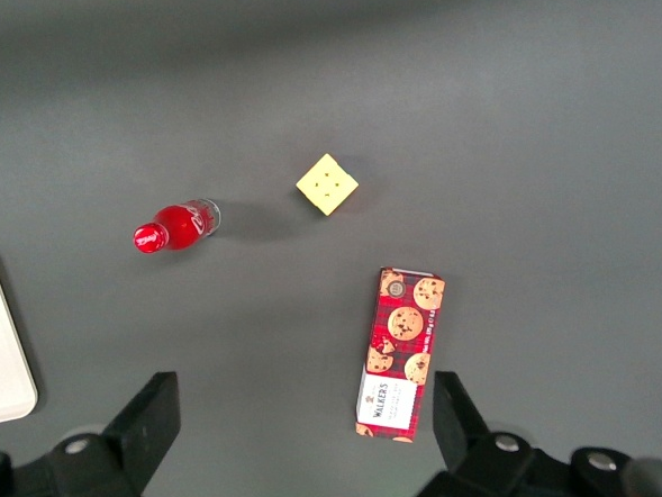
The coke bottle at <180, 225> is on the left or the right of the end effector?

left

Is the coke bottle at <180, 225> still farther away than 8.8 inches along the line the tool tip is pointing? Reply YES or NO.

YES

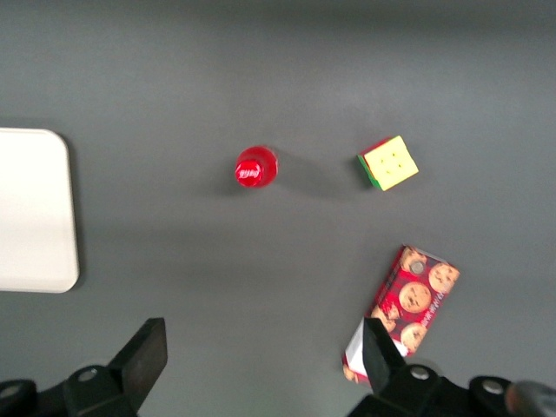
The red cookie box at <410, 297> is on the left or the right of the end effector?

right

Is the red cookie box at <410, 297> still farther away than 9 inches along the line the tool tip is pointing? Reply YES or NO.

YES

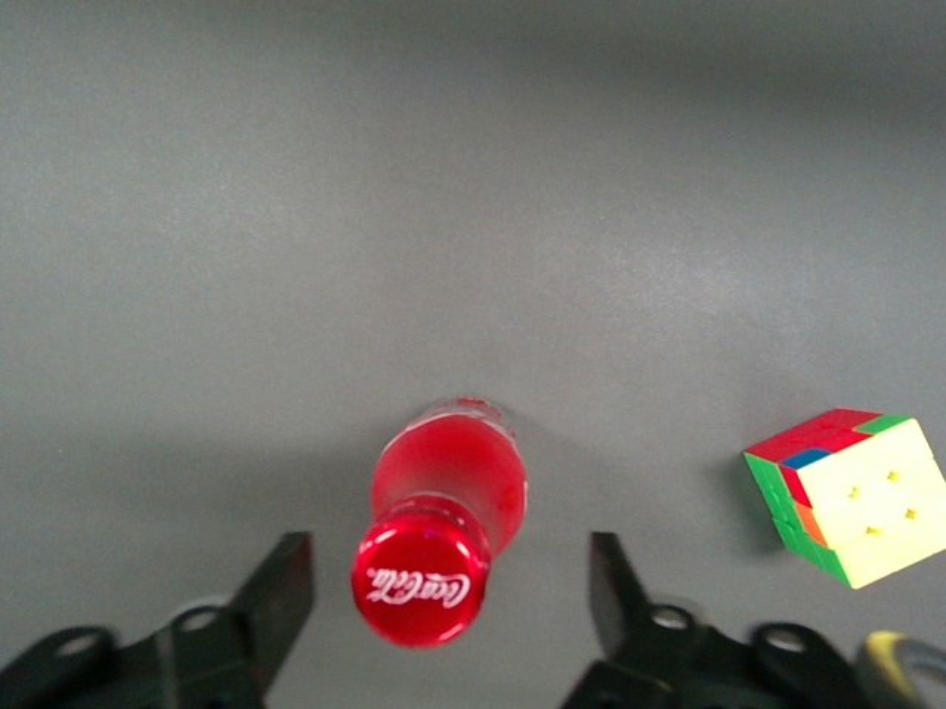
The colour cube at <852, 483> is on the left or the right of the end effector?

right

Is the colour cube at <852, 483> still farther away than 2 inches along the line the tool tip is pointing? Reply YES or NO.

YES

